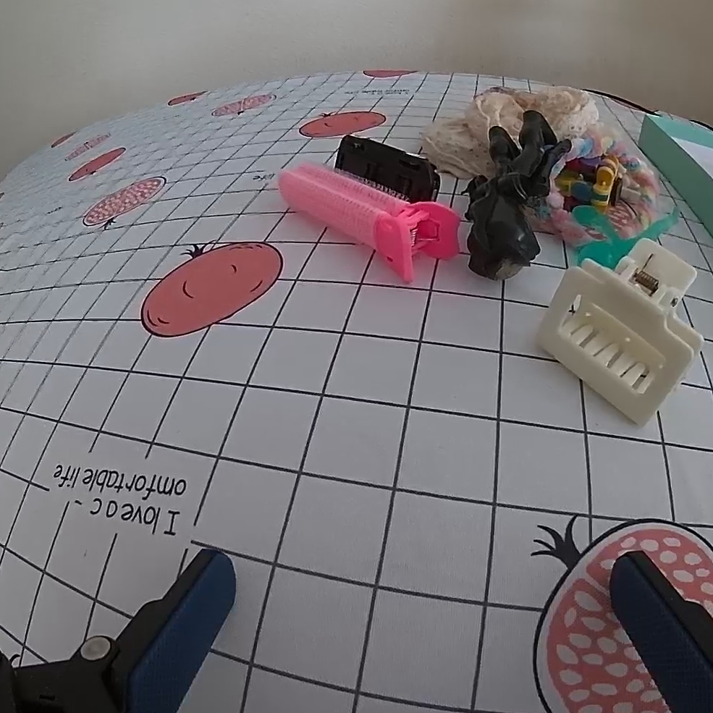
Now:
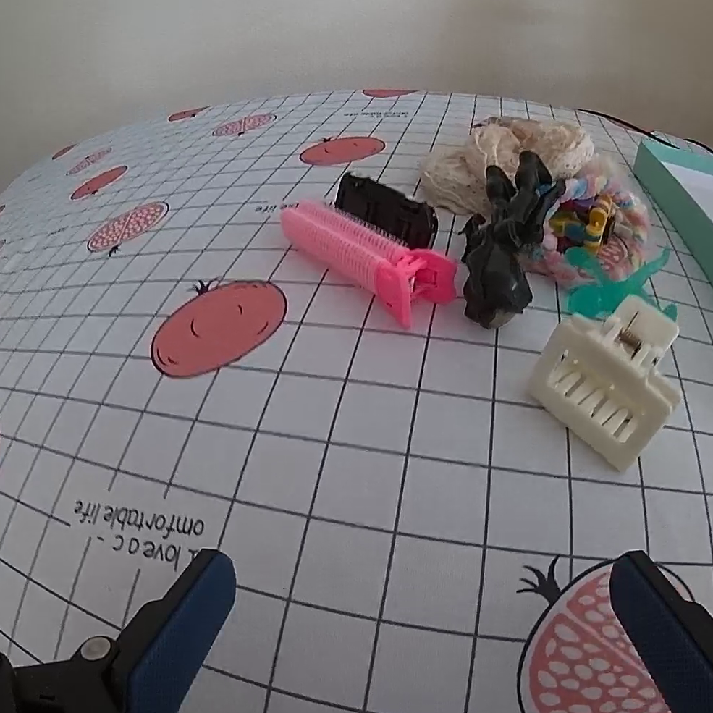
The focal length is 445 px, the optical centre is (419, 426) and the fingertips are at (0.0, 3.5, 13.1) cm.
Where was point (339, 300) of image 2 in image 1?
[337, 257]
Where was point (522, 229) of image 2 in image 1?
[528, 181]
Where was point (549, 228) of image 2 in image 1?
[555, 186]
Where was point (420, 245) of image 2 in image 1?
[422, 199]
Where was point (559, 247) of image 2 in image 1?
[566, 206]
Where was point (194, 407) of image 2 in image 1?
[182, 364]
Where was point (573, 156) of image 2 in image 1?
[578, 118]
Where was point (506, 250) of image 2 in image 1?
[511, 203]
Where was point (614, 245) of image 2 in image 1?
[622, 210]
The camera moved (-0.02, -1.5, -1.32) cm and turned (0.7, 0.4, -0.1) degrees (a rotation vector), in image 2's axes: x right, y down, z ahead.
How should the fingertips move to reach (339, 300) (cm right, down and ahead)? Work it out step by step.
Same point in image 1: (337, 257)
Lens distortion: too large to triangulate
Depth ≈ 20.7 cm
Right of the camera ≈ -3.9 cm
Down from the camera ≈ -6.1 cm
Offset = (right, down, depth) − fingertips = (-3.9, -6.1, 20.7) − (0.0, 3.5, 13.1) = (-3.9, -9.6, 7.6) cm
Between the fingers? no
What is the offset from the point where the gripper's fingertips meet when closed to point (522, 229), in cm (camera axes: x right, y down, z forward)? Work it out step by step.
Same point in image 1: (528, 181)
Lens distortion: too large to triangulate
Depth ≈ 18.5 cm
Right of the camera ≈ 4.7 cm
Down from the camera ≈ -9.0 cm
Offset = (right, down, depth) − fingertips = (4.7, -9.0, 18.5) − (0.0, 3.5, 13.1) = (4.7, -12.5, 5.4) cm
Between the fingers? no
